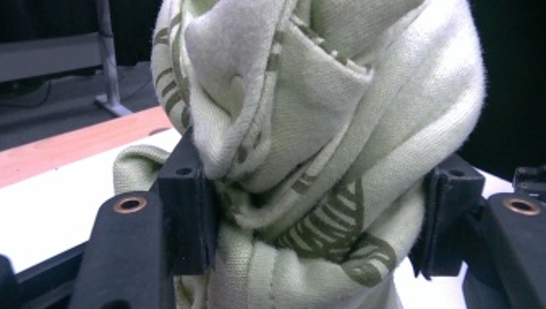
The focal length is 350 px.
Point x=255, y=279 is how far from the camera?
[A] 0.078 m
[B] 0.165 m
[A]
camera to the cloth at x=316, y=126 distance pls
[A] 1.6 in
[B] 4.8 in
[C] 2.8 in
[C]
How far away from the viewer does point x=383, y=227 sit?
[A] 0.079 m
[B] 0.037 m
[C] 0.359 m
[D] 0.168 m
[A]
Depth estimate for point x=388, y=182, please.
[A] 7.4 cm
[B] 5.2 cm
[A]
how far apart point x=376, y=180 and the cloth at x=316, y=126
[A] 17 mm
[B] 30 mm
[A]
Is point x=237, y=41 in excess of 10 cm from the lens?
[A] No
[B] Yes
[A]
